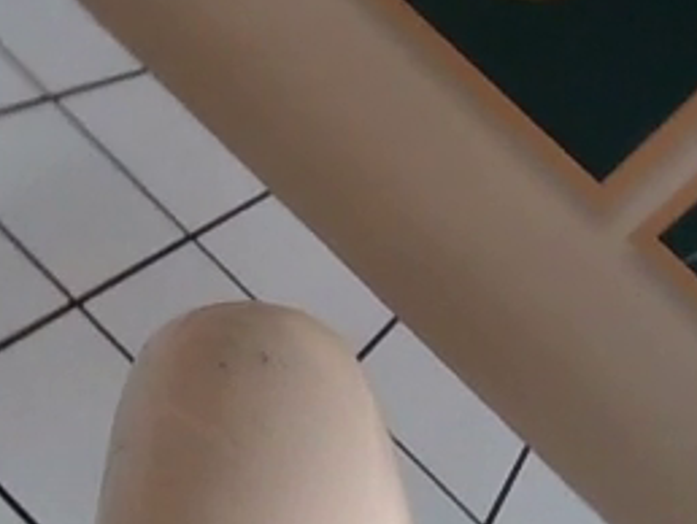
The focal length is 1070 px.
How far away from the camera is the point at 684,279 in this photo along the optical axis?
61.1 cm

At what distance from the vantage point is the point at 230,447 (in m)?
0.07

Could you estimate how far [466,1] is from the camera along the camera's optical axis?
61.2cm

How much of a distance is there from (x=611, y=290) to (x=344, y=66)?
0.20 meters

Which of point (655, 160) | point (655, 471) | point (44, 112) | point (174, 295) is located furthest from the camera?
point (655, 471)

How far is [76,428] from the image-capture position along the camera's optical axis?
387 mm

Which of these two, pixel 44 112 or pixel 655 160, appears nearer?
pixel 44 112

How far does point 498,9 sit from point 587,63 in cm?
5.6

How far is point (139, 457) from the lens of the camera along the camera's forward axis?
75mm

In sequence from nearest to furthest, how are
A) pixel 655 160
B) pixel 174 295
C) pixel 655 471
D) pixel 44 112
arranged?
pixel 174 295 < pixel 44 112 < pixel 655 160 < pixel 655 471

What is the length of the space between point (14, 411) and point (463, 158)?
0.34m

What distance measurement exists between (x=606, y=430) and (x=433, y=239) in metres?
0.15

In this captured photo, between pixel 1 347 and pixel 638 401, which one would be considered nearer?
pixel 1 347

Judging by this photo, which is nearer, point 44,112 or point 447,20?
point 44,112

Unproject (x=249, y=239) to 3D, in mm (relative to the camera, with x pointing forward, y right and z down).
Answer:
(560, -52, -11)

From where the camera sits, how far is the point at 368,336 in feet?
1.87

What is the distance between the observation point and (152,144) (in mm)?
563

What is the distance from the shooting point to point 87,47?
1.935 feet

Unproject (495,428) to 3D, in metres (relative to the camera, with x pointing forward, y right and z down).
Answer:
(0.587, 0.079, 0.091)

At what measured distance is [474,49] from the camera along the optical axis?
2.023 feet

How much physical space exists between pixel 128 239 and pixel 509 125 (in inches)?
9.39

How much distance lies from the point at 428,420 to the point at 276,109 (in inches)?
8.76

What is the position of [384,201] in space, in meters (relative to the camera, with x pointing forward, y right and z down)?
(0.654, 0.020, -0.035)
